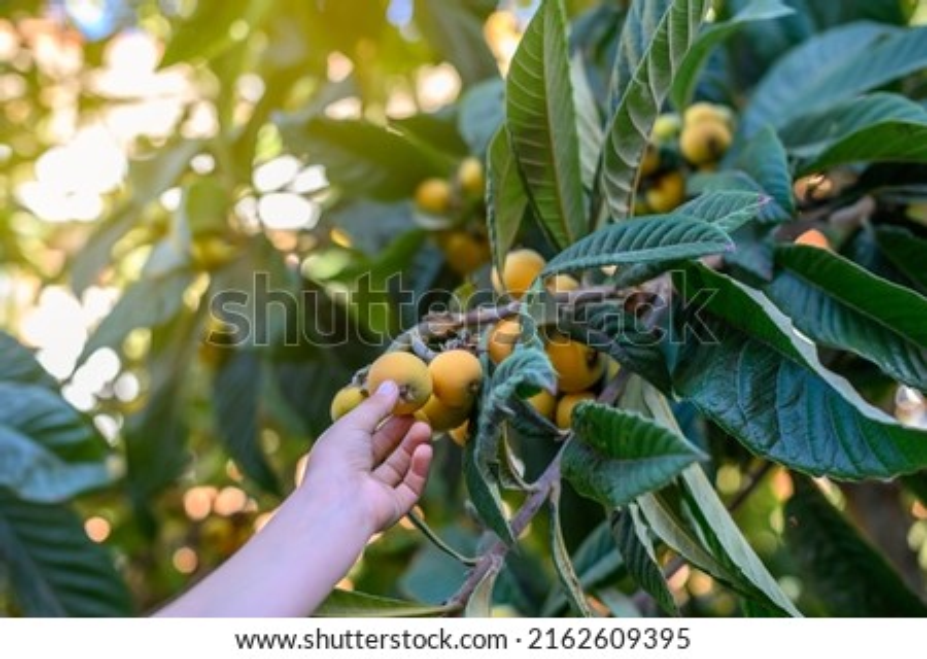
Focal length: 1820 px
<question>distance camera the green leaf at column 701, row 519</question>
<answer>41.2 inches.</answer>
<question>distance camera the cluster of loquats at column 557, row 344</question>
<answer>43.4 inches.</answer>
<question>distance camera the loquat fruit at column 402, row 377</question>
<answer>39.8 inches.</answer>
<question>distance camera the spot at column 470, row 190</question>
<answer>61.5 inches.</answer>
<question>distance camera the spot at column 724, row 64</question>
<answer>62.9 inches.</answer>
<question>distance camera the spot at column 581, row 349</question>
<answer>43.6 inches.</answer>
